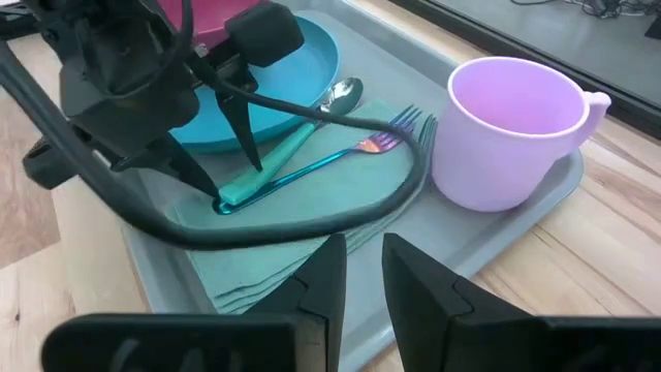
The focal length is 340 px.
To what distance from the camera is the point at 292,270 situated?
0.241 metres

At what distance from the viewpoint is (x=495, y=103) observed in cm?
25.9

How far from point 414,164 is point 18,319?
0.318m

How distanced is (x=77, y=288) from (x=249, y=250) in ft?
0.412

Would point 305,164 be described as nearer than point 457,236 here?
No

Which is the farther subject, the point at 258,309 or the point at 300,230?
the point at 300,230

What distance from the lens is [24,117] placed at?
36.5 centimetres

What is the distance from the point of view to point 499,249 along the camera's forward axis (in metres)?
0.229

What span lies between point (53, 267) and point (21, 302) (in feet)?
0.091

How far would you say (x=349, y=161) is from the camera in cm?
30.8

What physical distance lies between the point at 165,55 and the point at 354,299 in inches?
7.18

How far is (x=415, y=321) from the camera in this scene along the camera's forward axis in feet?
0.248

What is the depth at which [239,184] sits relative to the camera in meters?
0.278

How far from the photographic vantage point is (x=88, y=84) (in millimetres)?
156

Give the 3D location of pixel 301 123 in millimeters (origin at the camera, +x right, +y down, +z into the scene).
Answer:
(-30, -63, 326)

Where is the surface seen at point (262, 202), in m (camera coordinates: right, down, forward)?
(-0.058, 0.011, 0.281)

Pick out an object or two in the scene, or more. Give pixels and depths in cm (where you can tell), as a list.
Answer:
- blue plate (300, 62): 39.4 cm
- pale-teal napkin (308, 197): 28.3 cm
- teal-handled spoon (309, 130): 32.3 cm
- pink cup (516, 123): 25.7 cm
- black cable (333, 223)
